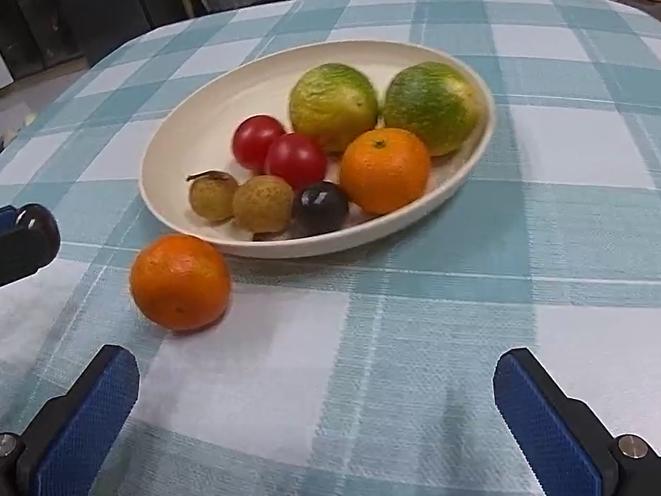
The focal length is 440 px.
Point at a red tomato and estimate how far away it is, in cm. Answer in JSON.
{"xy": [257, 133], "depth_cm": 23.3}
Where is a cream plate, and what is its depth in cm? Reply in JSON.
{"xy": [193, 139], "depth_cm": 28.2}
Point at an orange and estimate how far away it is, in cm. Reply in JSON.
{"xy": [177, 281], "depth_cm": 16.3}
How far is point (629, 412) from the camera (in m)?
0.12
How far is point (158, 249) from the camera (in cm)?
16.8
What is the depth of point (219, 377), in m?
0.17
